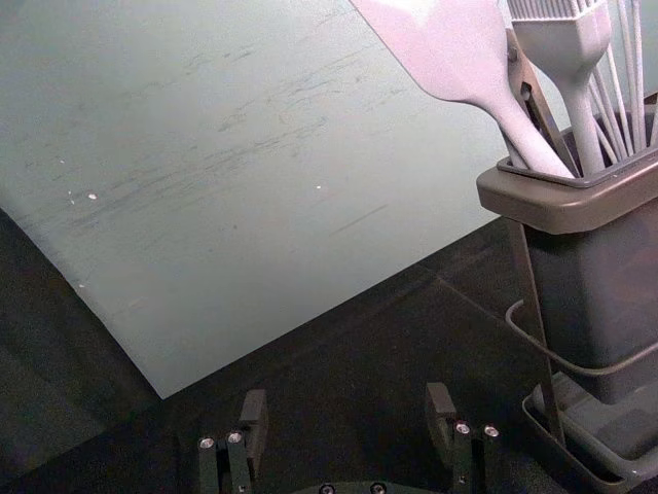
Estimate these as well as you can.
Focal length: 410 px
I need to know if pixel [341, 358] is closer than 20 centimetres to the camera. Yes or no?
No
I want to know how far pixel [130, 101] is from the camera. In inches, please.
Somewhere near 22.7 inches.
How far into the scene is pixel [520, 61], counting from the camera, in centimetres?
Looks like 16.5 centimetres.
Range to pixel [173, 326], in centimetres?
Estimated at 69.8 centimetres.
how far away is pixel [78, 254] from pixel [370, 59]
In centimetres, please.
Around 55.8 centimetres.
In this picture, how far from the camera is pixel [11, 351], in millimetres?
Close to 537 millimetres.
